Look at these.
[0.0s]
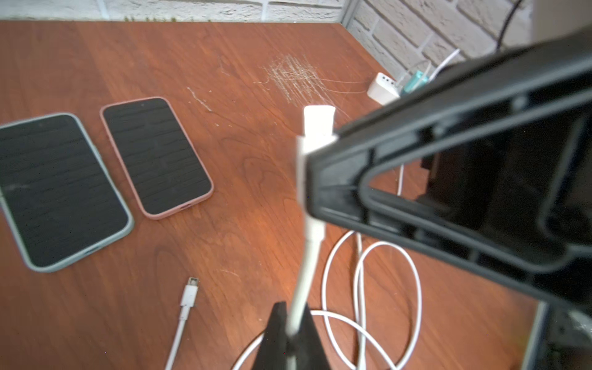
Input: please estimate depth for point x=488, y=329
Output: ~10.9in
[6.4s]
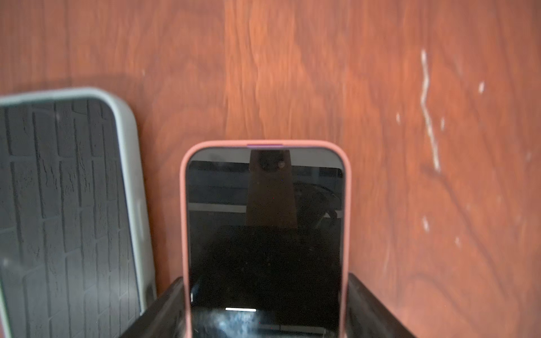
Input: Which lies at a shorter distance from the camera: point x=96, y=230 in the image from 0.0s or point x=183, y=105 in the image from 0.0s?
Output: Point x=96, y=230 in the image from 0.0s
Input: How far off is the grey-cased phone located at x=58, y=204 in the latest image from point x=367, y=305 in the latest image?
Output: ~5.6in
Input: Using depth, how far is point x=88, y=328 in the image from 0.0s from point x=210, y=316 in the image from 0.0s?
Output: ~3.5in
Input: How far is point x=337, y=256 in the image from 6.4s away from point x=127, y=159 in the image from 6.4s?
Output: ~4.0in
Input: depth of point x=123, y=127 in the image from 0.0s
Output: ~9.5in
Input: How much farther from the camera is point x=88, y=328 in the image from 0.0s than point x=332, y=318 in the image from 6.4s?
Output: 3.1in
